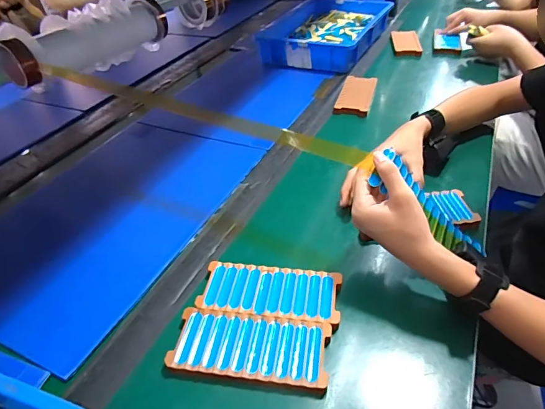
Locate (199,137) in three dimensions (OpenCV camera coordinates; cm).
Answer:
(-15.8, -14.3, 81.3)

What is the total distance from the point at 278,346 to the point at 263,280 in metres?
0.09

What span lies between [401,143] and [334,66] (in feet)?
1.57

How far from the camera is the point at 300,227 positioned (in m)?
0.56

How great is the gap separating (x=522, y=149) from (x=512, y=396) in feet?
1.98

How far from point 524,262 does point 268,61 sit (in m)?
0.76

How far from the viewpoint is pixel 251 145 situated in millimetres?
750

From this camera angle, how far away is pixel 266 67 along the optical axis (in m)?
1.03

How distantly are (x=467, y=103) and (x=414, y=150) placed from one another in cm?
16.2

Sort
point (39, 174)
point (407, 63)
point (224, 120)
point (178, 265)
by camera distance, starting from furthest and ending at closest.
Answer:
1. point (407, 63)
2. point (224, 120)
3. point (39, 174)
4. point (178, 265)

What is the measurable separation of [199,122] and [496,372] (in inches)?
30.62

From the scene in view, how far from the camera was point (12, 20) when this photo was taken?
132.5 cm

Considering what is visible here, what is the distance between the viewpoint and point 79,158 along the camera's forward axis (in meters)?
0.78

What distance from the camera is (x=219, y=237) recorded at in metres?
0.56

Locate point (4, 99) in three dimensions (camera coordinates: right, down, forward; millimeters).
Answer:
(-686, -267, 979)

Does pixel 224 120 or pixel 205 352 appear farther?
pixel 224 120

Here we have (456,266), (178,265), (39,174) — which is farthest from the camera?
(39,174)

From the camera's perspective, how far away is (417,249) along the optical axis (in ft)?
1.32

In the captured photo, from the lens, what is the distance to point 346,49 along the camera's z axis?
36.96 inches

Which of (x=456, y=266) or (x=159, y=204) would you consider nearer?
(x=456, y=266)

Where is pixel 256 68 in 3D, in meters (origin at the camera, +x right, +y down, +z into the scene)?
(-0.043, -0.368, 1.027)

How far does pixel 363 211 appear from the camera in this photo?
428mm

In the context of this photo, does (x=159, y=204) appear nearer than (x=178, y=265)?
No
